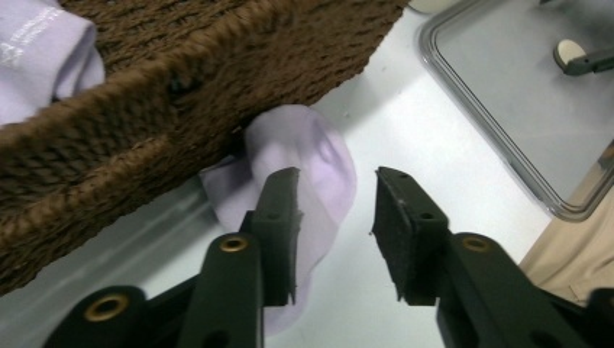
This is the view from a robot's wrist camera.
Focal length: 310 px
Of the two, the spot at 36,292 and the basket wall seen at 180,80, which one is farther back?
The spot at 36,292.
Based on this photo, what's the distance between the spot at 103,48 and the basket wall seen at 180,80?
14 centimeters.
Tell me how far into the scene the spot at 230,154 sits, measured from the camera.
18 centimeters.
In this picture, how far from the camera is the spot at 236,63?
10 centimeters.
How far off is the spot at 477,280 from whoever took this picture?
6 centimeters.
